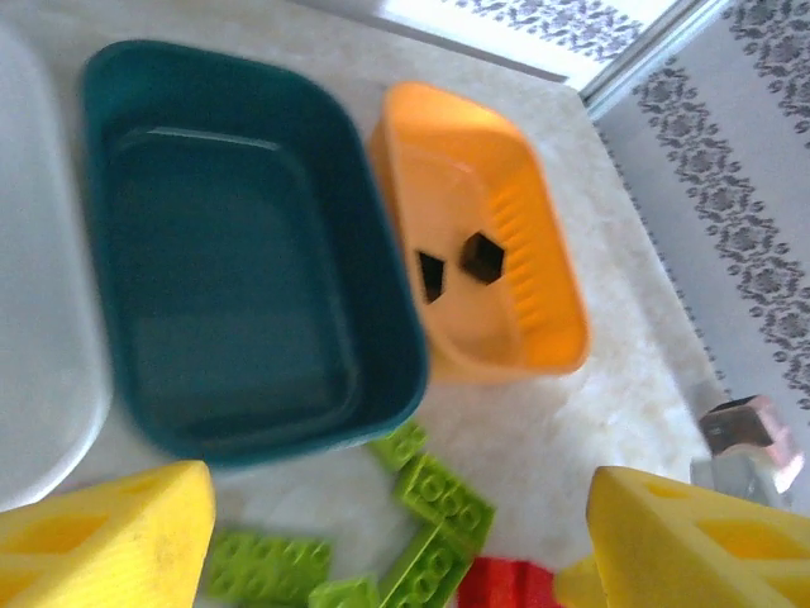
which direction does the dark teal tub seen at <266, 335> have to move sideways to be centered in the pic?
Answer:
right
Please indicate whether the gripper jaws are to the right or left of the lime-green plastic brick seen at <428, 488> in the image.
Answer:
left
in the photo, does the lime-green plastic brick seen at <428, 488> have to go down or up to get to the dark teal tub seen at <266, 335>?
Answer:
up
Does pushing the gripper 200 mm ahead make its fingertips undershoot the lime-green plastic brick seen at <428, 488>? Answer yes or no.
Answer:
no
